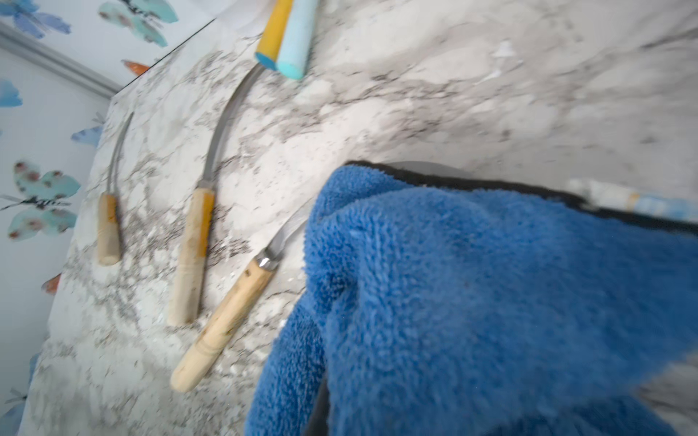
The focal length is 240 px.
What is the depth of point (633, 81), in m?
0.117
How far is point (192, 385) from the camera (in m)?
0.204
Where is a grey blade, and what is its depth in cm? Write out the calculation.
Location: (275, 249)
Edge pixels: (269, 257), (311, 198)
Size in pixels = sqrt((311 - 269)**2 + (257 - 198)**2) = 72 px
Actual size ~ 5.6 cm
Depth = focal length * actual size / size in pixels = 240 * 5.6 / 72 = 18.7 cm
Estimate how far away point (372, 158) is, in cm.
18.0
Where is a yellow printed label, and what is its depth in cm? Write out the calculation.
Location: (207, 208)
Edge pixels: (200, 256), (209, 192)
Size in pixels = sqrt((209 - 200)**2 + (256 - 192)**2) = 65 px
Actual size ~ 6.3 cm
Depth = focal length * actual size / size in pixels = 240 * 6.3 / 65 = 23.3 cm
